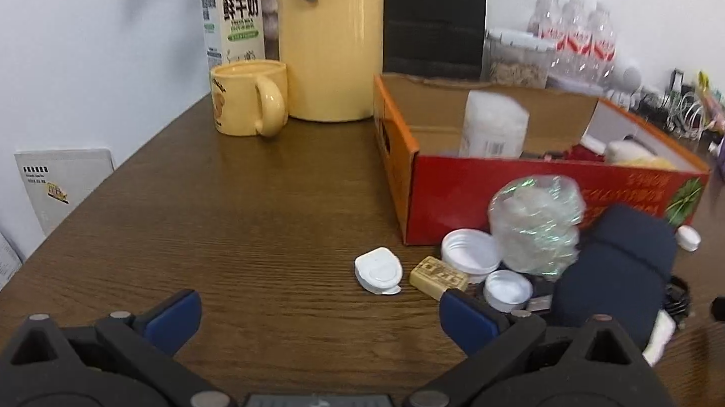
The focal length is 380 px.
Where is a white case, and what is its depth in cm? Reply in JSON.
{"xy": [378, 269], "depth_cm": 22.0}
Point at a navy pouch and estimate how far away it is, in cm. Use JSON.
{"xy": [615, 266], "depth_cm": 17.0}
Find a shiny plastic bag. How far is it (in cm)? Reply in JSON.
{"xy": [535, 226], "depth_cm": 18.6}
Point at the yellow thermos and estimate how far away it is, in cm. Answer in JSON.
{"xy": [331, 15], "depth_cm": 40.5}
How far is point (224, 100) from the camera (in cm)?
42.2
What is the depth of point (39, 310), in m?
0.197
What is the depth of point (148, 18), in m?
0.663
